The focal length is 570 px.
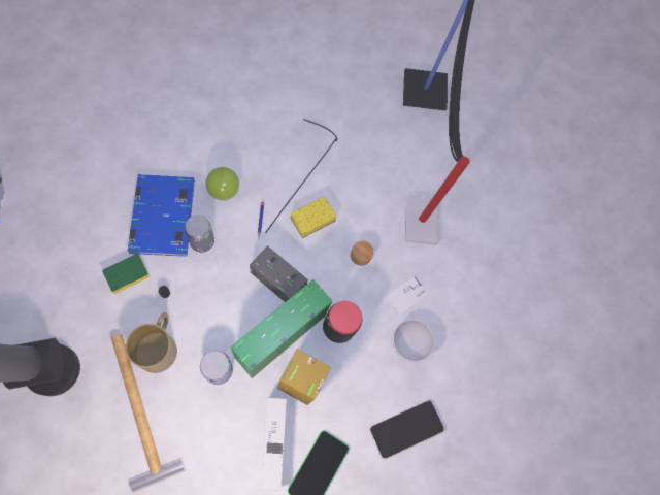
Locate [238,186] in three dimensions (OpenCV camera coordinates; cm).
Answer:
(-22.0, -14.8, 135.9)

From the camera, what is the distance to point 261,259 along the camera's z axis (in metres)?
1.280

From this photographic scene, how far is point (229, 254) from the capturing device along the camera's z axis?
4.428 ft

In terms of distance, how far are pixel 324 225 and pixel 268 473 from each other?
1.890ft

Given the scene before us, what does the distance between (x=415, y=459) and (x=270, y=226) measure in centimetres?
62.6

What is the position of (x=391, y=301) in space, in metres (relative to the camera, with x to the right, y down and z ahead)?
(0.145, 0.129, 1.356)

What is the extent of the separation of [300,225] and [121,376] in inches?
20.90

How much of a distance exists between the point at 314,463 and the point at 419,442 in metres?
0.235

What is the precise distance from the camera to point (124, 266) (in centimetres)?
128.5

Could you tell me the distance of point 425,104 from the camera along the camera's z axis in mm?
1525

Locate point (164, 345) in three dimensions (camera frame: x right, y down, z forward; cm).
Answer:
(-37.2, 22.1, 126.1)

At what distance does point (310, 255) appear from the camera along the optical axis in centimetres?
137.1

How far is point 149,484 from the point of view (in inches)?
45.35

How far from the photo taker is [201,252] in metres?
1.334

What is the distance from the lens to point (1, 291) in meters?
1.262

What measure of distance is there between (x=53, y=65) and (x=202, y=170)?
0.498 meters

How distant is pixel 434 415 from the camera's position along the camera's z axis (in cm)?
127.6
